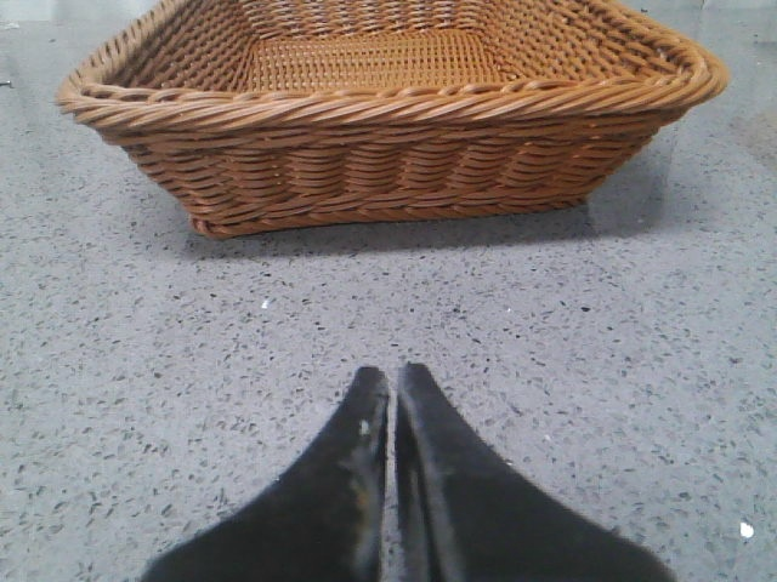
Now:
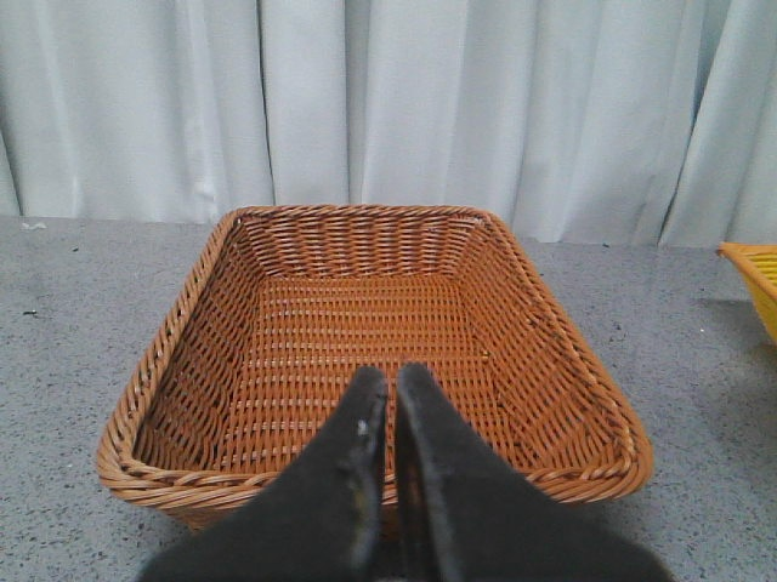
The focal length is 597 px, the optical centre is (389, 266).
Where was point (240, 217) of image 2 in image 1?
out of view
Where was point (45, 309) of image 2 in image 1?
[21, 82]
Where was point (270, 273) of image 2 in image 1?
[264, 37]
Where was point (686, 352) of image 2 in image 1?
[742, 79]
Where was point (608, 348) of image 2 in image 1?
hidden
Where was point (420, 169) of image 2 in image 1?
out of view
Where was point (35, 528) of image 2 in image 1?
[15, 230]
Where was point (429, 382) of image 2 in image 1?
on the gripper
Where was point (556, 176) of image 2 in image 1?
out of view
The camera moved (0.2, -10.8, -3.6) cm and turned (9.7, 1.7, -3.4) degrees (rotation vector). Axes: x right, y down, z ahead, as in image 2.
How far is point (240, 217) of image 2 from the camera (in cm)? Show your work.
Match in image 1: out of view, so can't triangulate
Depth: about 51.3 cm
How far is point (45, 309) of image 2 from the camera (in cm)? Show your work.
Match in image 1: (21, 82)
Lens distortion: small
Without the rotation = (21, 82) rotated by (-9.7, -1.7, 3.4) degrees = (20, 165)
Shift in y = 165 - 309 = -144 px
Pixels from centre = 165 - 266 = -101 px
Depth = (focal length * move down - pixels from centre * move ahead) / shift = (597 * (-10.8) - (-101) * (-3.6)) / (-144) = (-6447.6 - 363.6) / (-144) = -6811.2 / (-144) = 47.3 cm
